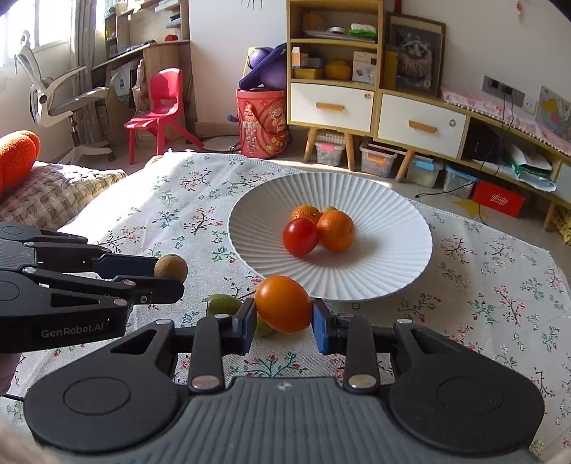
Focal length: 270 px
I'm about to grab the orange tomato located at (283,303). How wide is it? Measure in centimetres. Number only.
3.4
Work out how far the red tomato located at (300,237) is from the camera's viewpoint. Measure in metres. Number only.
0.248
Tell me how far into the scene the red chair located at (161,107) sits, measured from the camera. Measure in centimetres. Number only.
128.2
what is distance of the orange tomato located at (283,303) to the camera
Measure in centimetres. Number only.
13.0
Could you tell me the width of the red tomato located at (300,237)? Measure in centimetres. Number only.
3.6
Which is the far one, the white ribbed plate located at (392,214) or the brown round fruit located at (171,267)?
white ribbed plate
